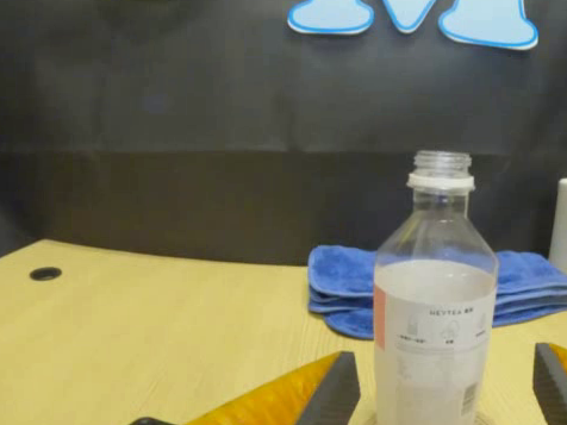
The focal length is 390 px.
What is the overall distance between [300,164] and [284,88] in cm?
13.3

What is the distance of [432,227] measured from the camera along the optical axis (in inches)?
6.39

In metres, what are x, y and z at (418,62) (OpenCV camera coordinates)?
(0.188, -0.258, 0.504)

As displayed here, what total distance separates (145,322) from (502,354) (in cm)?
38.6

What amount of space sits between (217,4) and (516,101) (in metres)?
0.527

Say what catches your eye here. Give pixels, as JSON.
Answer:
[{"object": "clear plastic water bottle", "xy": [436, 307]}]

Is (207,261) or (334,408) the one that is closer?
(334,408)

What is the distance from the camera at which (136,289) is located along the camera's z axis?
506 millimetres

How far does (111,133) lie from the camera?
2.051 feet

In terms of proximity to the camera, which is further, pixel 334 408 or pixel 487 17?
pixel 487 17

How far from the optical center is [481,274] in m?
0.151

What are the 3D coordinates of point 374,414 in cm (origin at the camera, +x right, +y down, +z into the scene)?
(5.1, 17.0, 24.0)

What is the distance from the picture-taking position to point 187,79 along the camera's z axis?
577 mm

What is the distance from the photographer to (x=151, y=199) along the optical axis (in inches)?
24.82

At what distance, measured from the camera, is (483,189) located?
527 mm

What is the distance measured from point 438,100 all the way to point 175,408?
1.804ft

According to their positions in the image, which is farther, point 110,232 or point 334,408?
point 110,232

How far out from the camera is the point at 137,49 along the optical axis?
58.6cm
